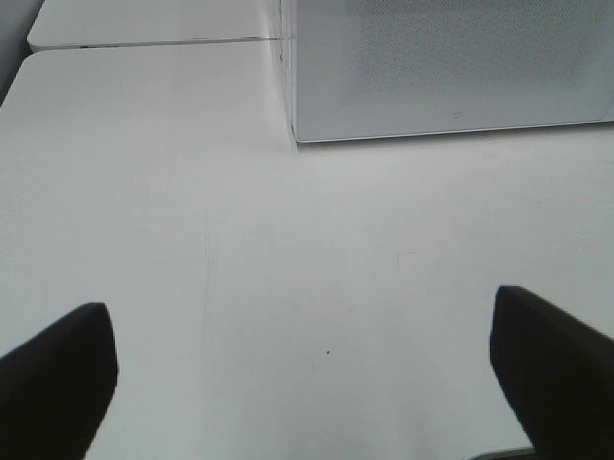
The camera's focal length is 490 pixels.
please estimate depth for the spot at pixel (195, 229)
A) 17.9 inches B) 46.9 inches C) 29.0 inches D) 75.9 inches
A
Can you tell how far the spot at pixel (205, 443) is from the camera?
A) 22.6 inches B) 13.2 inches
B
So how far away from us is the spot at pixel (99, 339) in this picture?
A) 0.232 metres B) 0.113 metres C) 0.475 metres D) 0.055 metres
B
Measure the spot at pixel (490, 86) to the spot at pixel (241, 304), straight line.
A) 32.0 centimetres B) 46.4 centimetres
A
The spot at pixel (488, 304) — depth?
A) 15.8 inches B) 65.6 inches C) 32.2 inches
A
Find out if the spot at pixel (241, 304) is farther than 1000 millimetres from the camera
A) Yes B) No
B
